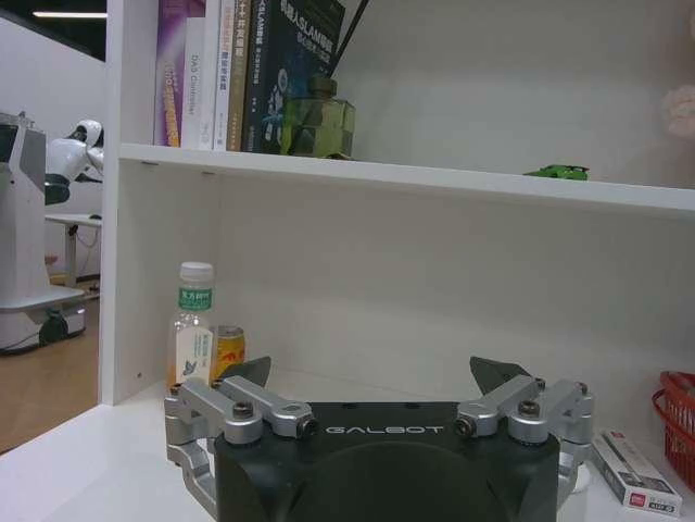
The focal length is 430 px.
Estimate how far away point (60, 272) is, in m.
3.718
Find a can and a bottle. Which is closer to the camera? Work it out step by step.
Can: at (230, 336), depth ~ 63.1 cm
Bottle: at (191, 332), depth ~ 53.4 cm
Depths: 53.4 < 63.1
Answer: bottle
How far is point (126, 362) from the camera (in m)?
0.583
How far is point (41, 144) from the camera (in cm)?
240.3
